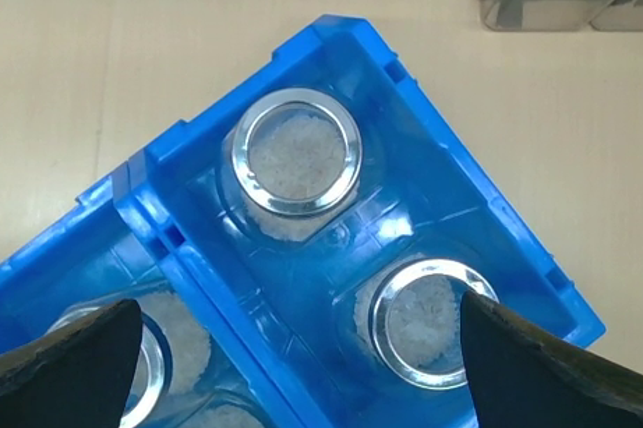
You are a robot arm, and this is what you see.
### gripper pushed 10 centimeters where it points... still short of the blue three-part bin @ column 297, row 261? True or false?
true

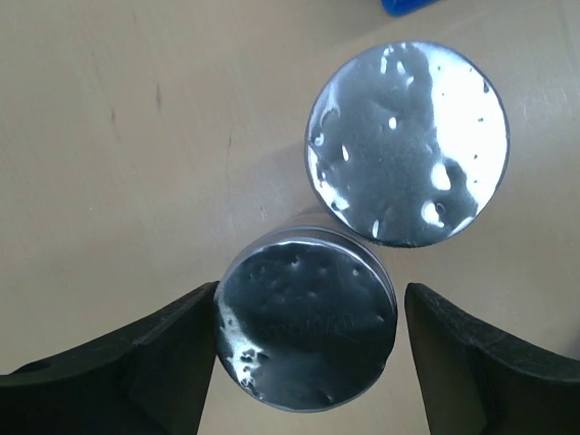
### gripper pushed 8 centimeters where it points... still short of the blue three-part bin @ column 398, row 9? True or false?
true

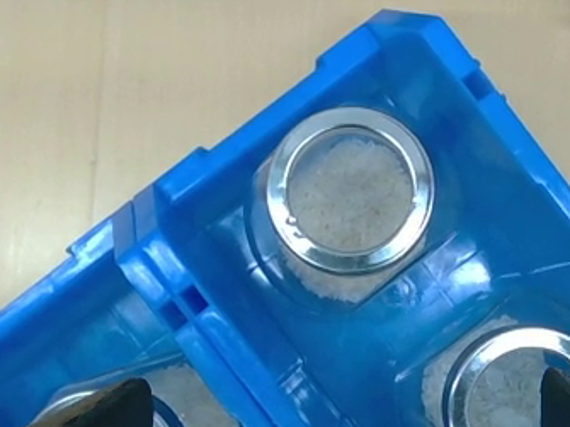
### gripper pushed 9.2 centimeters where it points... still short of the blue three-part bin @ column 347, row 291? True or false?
true

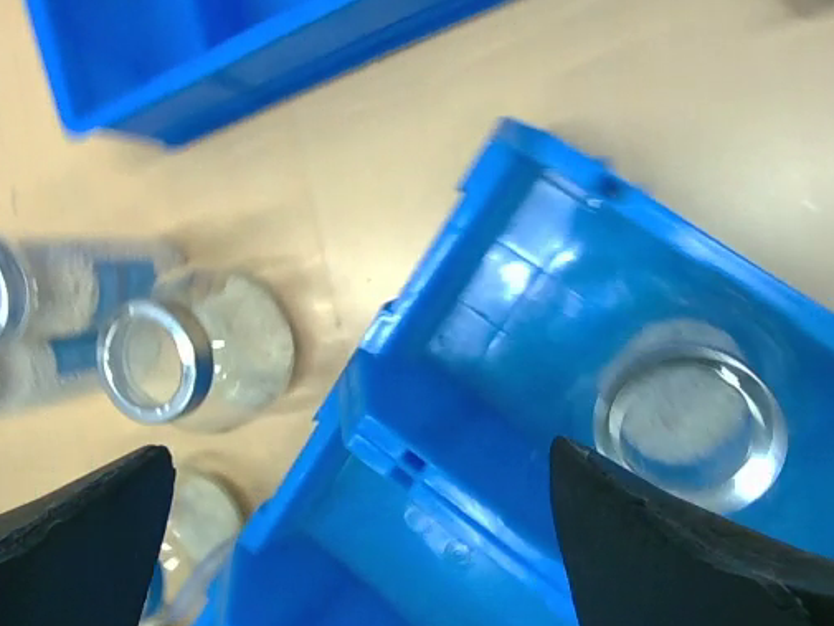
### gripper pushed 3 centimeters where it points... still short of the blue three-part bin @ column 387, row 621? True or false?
true

